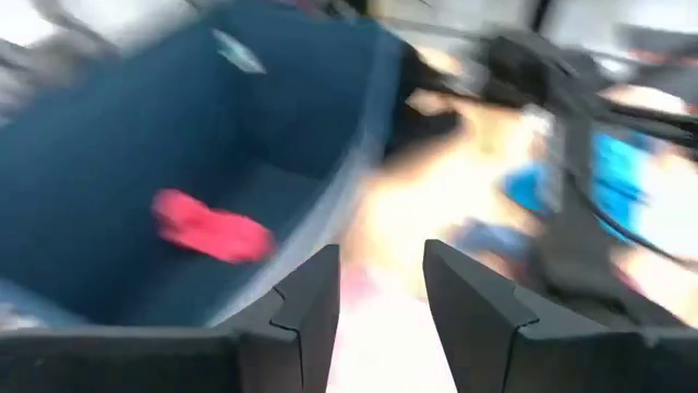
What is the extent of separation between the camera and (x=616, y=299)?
282 mm

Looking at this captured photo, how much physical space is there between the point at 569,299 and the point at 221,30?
0.499 m

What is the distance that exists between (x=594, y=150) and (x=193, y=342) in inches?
15.18

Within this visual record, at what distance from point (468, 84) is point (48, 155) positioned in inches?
27.16

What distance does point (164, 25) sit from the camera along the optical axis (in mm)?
399

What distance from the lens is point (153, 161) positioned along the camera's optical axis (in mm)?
423

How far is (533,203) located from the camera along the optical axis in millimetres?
534

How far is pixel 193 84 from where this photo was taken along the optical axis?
0.451 meters

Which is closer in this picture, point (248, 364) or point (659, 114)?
point (248, 364)

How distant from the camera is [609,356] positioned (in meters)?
0.039

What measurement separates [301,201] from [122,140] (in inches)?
9.88

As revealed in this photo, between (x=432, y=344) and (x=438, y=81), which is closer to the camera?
(x=432, y=344)

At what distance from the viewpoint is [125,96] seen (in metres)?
0.377

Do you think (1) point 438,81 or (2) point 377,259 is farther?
(1) point 438,81

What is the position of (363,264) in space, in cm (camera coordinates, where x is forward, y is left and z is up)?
(48.4, -1.6, -8.8)

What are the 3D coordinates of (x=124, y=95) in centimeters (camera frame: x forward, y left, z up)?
(37.6, 24.4, 11.2)

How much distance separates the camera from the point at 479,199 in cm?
55.7
